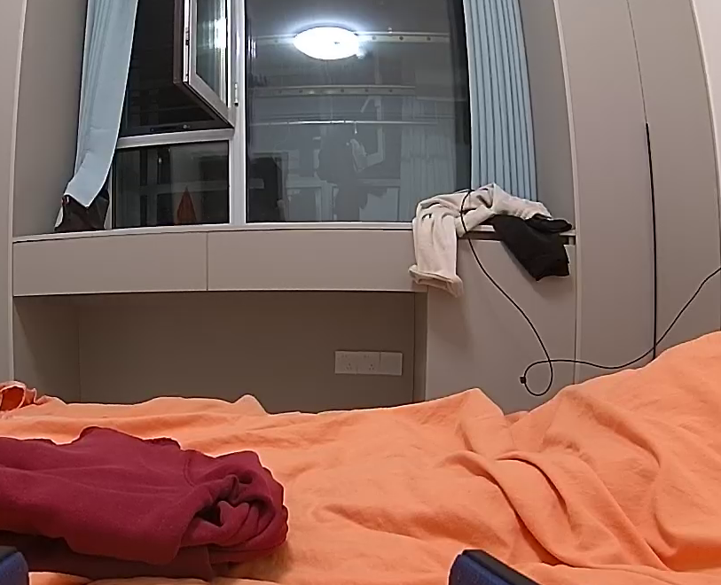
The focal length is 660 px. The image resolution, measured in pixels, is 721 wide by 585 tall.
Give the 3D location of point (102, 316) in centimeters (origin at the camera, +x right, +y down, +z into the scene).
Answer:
(-104.6, 8.4, 253.7)

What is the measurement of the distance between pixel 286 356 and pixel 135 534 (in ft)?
7.29

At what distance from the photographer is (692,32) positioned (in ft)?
6.55

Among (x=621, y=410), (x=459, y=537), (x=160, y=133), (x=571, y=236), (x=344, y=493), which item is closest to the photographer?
(x=459, y=537)

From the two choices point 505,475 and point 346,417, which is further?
point 346,417

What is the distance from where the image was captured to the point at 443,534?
0.46 m

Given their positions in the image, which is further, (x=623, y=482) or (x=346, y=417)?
(x=346, y=417)

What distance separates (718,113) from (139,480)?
2212 millimetres

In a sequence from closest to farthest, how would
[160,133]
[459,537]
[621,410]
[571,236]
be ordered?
[459,537] → [621,410] → [571,236] → [160,133]

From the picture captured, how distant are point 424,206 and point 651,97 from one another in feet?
2.91

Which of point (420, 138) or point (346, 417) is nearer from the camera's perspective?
point (346, 417)

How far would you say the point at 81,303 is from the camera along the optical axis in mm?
2530

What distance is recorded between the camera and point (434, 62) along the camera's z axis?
2905 mm

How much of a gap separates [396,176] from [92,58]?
1.39m

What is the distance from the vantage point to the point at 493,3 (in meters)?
2.49

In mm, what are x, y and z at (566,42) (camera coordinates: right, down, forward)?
(707, -841, 2016)

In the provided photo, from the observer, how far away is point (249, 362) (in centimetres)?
253.2

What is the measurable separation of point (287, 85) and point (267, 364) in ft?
4.18

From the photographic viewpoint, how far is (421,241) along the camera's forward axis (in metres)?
1.95

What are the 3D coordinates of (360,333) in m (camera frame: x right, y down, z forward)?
(0.000, 0.157, 2.529)

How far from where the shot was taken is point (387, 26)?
2.90 metres

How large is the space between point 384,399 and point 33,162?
1.59m

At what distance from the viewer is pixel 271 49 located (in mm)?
2872
